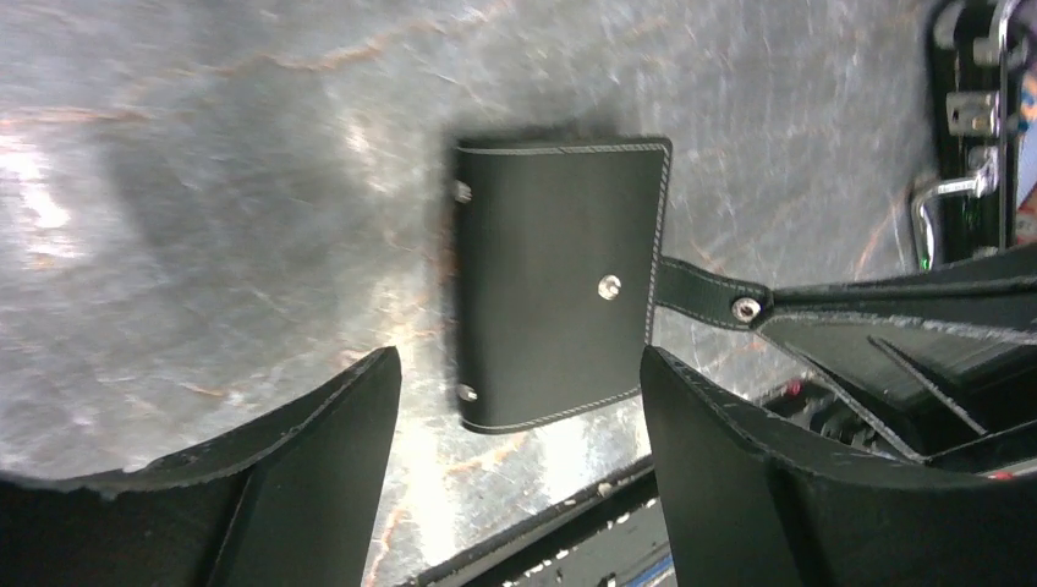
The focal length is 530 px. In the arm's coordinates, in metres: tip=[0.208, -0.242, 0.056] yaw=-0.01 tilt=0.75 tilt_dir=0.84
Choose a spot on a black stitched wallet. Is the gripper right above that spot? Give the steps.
Black stitched wallet: pixel (559, 201)
Going straight down, the gripper lands at: (461, 317)
Gap right in the picture ≈ 0.031 m
Gap up in the picture ≈ 0.038 m
Picture right, in the arm's axes = (cos(yaw), sin(yaw)) = (cos(-0.01), sin(-0.01)) = (1.000, -0.010)
Picture up, in the arm's axes = (-sin(yaw), cos(yaw)) = (0.010, 1.000)
Move = gap right * picture right + gap up * picture up = 0.031 * (1.000, -0.010) + 0.038 * (0.010, 1.000) = (0.031, 0.038) m
Target = tip + move = (0.208, -0.242) + (0.031, 0.038) = (0.239, -0.204) m
Length of the move = sqrt(0.031^2 + 0.038^2) = 0.049 m
Lined up (within 0.02 m)? 0.049 >= 0.02, so no
